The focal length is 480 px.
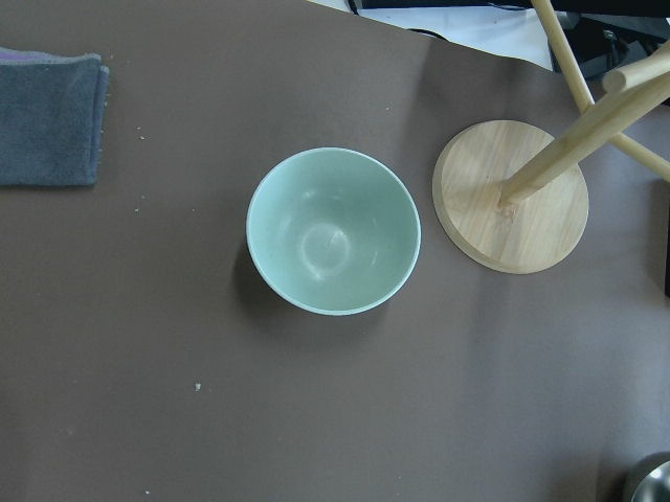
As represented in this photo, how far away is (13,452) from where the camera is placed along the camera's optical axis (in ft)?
1.164

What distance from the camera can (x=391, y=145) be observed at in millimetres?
458

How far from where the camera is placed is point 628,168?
1.583 feet

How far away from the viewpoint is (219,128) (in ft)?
1.446

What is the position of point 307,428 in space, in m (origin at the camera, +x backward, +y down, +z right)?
(-0.384, 0.142, -0.023)

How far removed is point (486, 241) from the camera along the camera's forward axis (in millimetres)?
432

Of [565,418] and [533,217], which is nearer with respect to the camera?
[565,418]

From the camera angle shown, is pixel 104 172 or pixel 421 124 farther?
pixel 421 124

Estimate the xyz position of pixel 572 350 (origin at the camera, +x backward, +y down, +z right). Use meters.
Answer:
(-0.427, 0.090, 0.208)

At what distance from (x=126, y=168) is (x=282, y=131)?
14.1 cm

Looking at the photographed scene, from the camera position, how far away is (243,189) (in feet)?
1.405

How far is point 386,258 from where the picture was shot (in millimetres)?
394

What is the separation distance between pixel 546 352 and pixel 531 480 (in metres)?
0.106

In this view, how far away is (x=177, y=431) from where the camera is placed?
1.221ft

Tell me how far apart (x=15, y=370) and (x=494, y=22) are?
2.162ft

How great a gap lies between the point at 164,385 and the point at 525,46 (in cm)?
59.2

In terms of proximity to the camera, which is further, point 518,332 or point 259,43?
point 259,43

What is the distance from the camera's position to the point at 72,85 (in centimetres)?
41.9

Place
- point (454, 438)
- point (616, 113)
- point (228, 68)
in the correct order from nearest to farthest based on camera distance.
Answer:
point (616, 113) → point (454, 438) → point (228, 68)

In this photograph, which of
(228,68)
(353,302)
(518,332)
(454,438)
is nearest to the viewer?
(353,302)

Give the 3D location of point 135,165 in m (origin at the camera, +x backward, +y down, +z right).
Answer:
(-0.422, -0.073, -0.175)

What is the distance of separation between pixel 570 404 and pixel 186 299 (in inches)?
13.24

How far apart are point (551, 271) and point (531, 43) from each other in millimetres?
355
